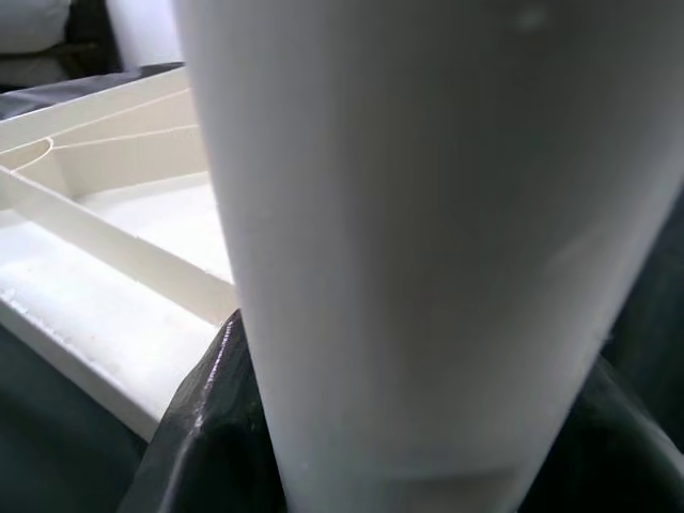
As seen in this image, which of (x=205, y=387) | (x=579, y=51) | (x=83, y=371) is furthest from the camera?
(x=83, y=371)

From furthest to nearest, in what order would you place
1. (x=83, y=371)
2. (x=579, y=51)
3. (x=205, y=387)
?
(x=83, y=371)
(x=205, y=387)
(x=579, y=51)

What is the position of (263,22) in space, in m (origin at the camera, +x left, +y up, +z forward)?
(0.008, 0.022, 0.043)

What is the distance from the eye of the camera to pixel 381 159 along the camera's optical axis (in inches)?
1.74

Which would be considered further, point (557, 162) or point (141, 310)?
point (141, 310)

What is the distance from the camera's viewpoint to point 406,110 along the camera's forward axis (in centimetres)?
4.2

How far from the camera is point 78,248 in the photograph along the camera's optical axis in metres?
0.201

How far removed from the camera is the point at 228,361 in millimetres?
65

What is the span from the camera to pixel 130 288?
0.582 ft

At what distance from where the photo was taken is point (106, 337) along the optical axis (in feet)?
0.503

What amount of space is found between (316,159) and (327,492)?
4.5 cm

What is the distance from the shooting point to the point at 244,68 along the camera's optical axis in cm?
4.7

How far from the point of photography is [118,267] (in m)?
0.185

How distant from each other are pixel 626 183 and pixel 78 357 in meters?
0.154

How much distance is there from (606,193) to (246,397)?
5.2cm

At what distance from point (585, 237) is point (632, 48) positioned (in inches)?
0.79

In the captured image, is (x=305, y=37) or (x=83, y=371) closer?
(x=305, y=37)

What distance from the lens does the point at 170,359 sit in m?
0.145

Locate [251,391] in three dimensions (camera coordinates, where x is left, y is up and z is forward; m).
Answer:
(0.012, -0.020, 0.060)

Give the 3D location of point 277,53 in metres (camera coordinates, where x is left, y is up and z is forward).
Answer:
(0.006, 0.020, 0.044)

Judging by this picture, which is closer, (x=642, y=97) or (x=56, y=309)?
(x=642, y=97)

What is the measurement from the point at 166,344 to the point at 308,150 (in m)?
0.127
